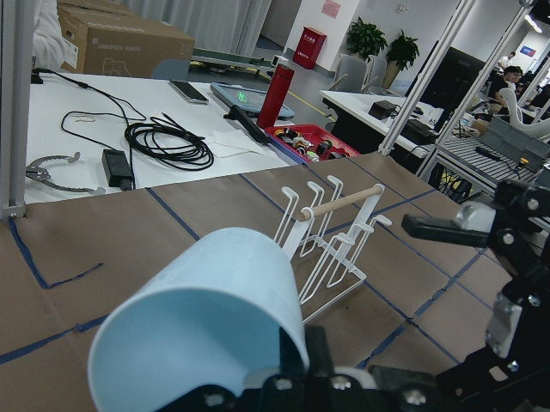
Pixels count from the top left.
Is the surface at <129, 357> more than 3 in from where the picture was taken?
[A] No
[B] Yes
[B] Yes

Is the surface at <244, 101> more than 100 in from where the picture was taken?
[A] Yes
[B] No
[B] No

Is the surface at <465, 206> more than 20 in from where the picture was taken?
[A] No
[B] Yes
[A] No

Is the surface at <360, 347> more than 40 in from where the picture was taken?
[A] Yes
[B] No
[B] No

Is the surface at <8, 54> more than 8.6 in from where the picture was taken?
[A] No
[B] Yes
[B] Yes

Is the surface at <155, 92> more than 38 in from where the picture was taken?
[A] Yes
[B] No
[A] Yes

